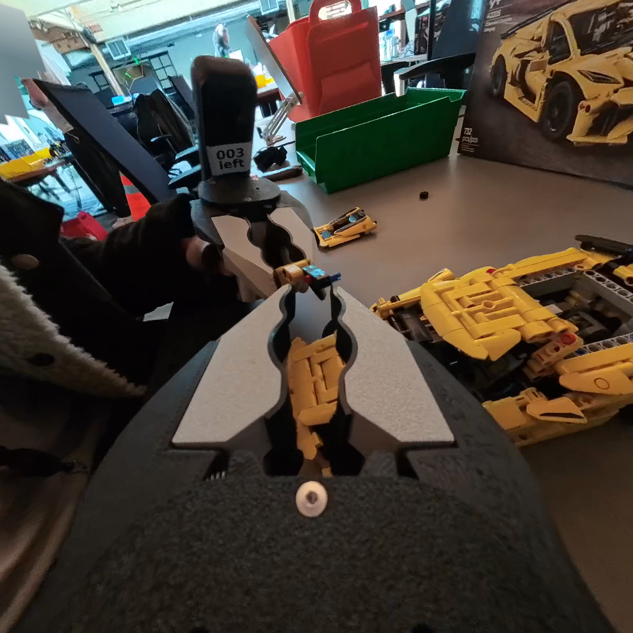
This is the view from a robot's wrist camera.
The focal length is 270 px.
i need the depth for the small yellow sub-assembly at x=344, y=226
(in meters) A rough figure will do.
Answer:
0.40 m.
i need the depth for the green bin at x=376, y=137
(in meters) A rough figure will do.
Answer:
0.48 m.
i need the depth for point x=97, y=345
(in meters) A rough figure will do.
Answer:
0.25 m.
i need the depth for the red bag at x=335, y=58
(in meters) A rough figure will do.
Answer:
0.84 m.
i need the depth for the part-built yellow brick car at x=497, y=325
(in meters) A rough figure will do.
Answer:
0.15 m.
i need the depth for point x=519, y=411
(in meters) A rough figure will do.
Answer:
0.14 m.
